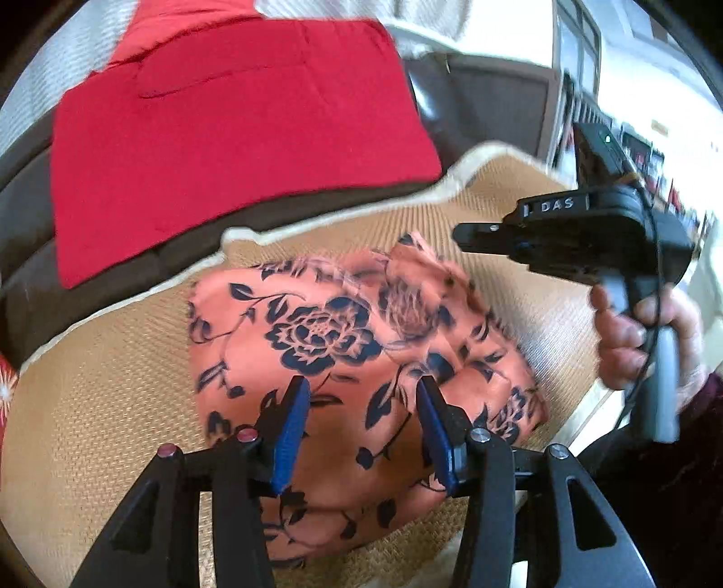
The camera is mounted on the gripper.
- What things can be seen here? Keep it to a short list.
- Floral cloth, red cloth, woven seat surface, dark backrest, gripper jaws, a hand, a handheld device
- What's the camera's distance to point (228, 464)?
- Approx. 6.3 centimetres
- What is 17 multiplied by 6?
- 102
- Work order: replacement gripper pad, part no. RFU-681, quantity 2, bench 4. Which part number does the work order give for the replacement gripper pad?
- The part number is RFU-681.
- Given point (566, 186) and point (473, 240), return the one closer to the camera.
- Point (473, 240)
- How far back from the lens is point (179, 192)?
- Approx. 38.0 centimetres
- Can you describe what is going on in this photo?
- A coral cloth with a dark floral print lies on a tan woven surface, with a dark padded backrest behind it and a bright red cloth draped over that. Two black gripper jaws with blue tips reach in from the bottom edge. On the right, a hand holds a black and grey device with a cable.
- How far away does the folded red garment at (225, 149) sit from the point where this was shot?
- Approx. 40.0 centimetres
